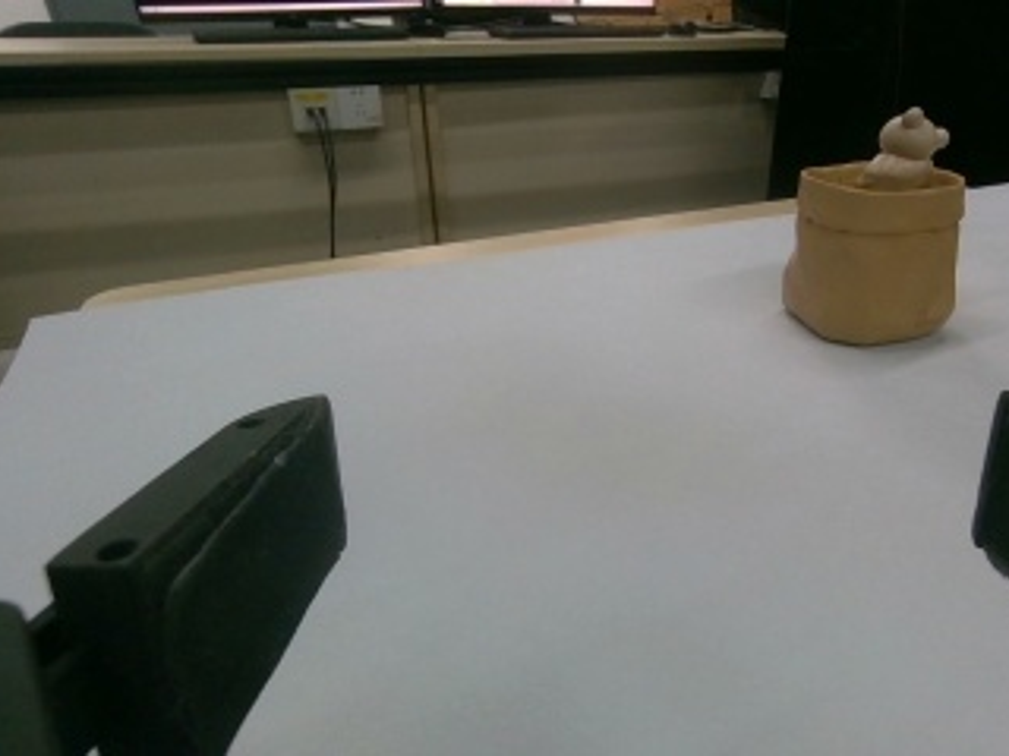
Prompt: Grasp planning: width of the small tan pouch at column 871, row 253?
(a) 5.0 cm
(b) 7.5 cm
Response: b

